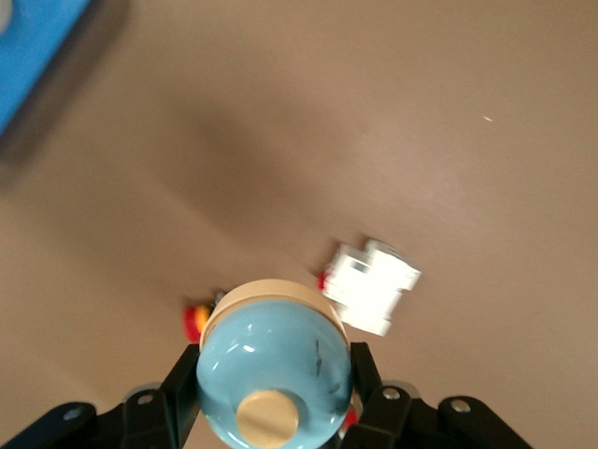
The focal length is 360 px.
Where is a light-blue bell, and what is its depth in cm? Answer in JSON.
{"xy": [275, 369], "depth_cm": 11.5}
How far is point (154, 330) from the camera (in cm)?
39.4
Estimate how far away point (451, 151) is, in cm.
32.3
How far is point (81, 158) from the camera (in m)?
0.349
